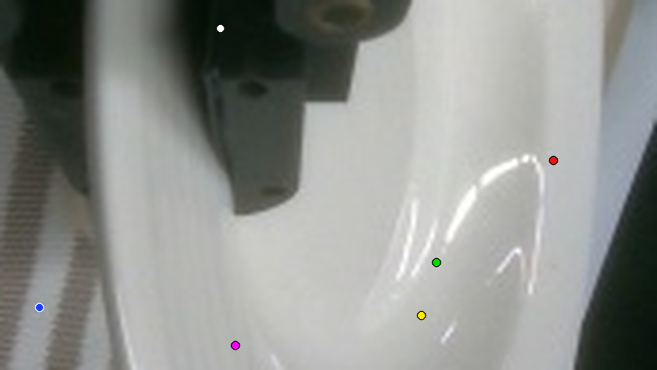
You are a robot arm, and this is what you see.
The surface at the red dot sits 23.9 cm from the camera.
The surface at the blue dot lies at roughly 20.6 cm from the camera.
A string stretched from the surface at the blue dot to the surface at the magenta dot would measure 13.0 cm.
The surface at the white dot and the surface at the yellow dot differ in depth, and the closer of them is the surface at the white dot.
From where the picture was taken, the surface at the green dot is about 21.2 cm away.
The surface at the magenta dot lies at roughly 9.4 cm from the camera.
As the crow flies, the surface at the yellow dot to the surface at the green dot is 1.6 cm.
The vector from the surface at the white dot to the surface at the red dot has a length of 17.7 cm.
